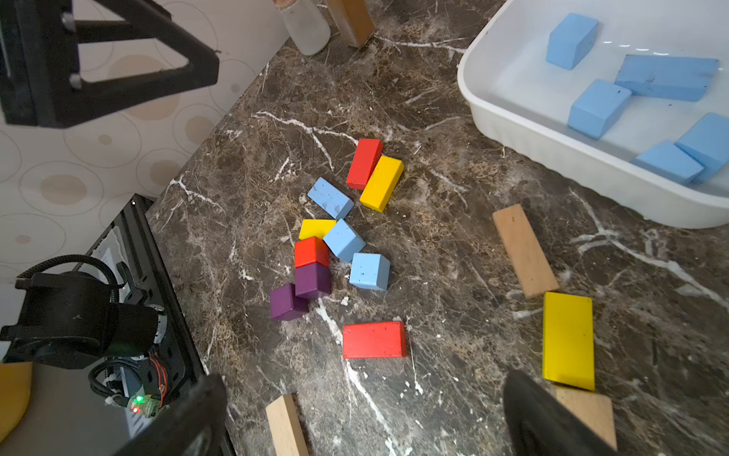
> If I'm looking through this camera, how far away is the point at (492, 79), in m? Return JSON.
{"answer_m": 0.318}
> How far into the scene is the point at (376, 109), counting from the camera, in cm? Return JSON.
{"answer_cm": 39.0}
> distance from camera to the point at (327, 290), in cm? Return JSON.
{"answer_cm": 31.6}
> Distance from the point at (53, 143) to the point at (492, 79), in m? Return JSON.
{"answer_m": 0.676}
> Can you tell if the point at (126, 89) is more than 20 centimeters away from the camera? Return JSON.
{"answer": false}
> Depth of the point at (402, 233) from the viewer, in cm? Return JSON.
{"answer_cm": 31.2}
